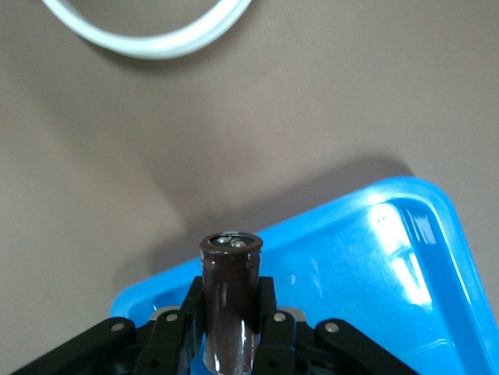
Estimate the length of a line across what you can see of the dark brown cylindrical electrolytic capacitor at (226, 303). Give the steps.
True span ≈ 2.3 cm
Opposite edges: (205, 303), (257, 303)
Span in the image = 257 − 205 = 52 px
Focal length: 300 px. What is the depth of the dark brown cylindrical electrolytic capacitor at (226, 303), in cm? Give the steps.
Depth = focal length × true span ÷ span in the image = 300 × 2.3 ÷ 52 = 13.3 cm
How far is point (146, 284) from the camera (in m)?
0.217
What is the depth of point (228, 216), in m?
0.236
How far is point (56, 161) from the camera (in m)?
0.237
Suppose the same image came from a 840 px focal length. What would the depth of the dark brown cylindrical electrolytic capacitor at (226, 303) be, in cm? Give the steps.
Depth = focal length × true span ÷ span in the image = 840 × 2.3 ÷ 52 = 37.2 cm
